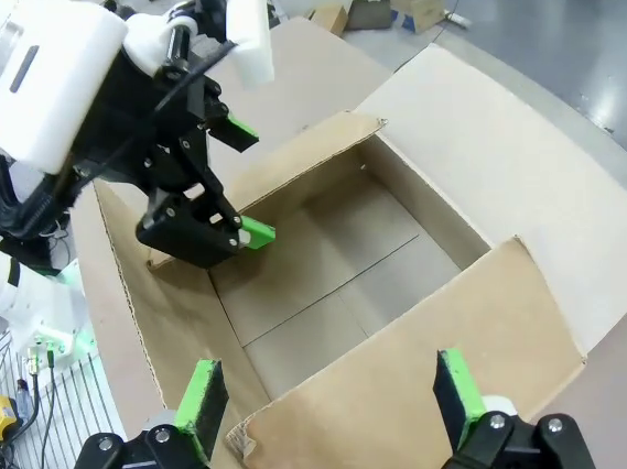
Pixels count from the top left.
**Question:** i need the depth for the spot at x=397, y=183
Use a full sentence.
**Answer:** From the viewpoint of this photo, the spot at x=397, y=183 is 17.2 in away.

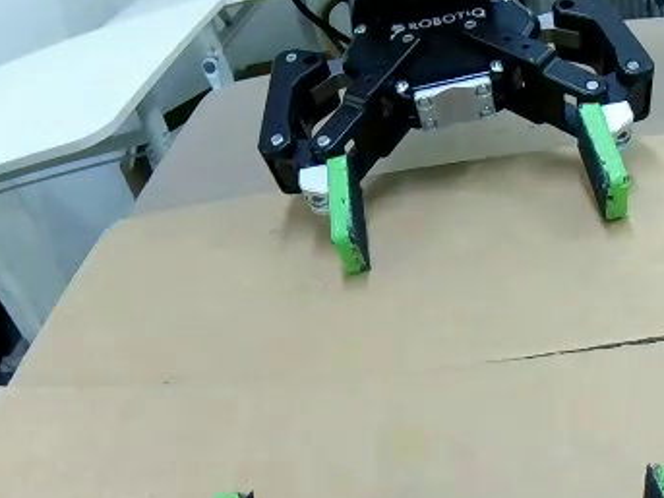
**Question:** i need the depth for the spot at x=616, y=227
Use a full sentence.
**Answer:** From the viewpoint of this photo, the spot at x=616, y=227 is 8.9 in away.

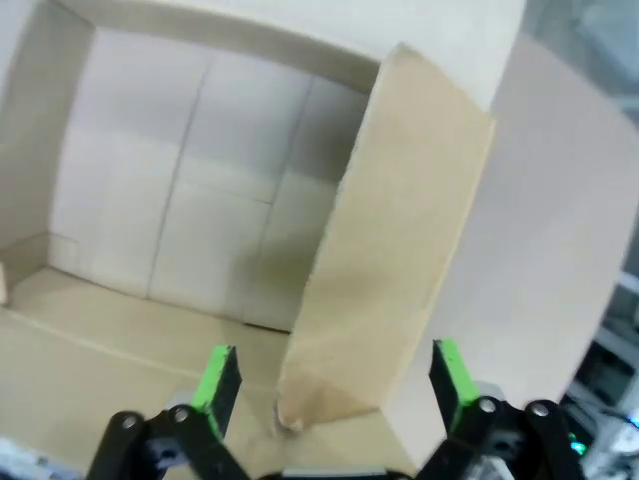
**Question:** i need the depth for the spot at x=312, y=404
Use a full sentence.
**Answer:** From the viewpoint of this photo, the spot at x=312, y=404 is 8.7 in away.

